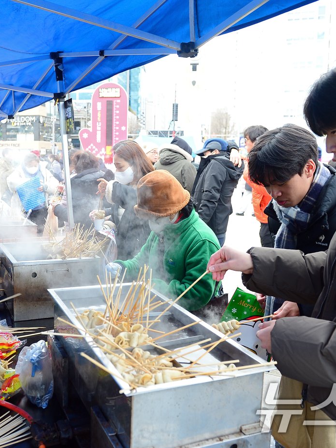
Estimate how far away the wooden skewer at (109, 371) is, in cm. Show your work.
Endpoints: (81, 352), (131, 387)
Physical size ≈ 18.8 cm
Size in the image = √((131 − 81)² + (387 − 352)²) = 61 px
Focal length ≈ 400 px
Depth = focal length × physical size / size in the image = 400 × 18.8 / 61 = 123.3 cm
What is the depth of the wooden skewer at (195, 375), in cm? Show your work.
Endpoints: (171, 376), (234, 370)
Physical size ≈ 19.9 cm
Size in the image = √((234 − 171)² + (376 − 370)²) = 63 px
Depth = focal length × physical size / size in the image = 400 × 19.9 / 63 = 126.3 cm
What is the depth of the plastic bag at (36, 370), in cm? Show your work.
Endpoints: (32, 343), (44, 408)
Physical size ≈ 29.7 cm
Size in the image = √((44 − 32)² + (408 − 343)²) = 66 px
Depth = focal length × physical size / size in the image = 400 × 29.7 / 66 = 180.0 cm
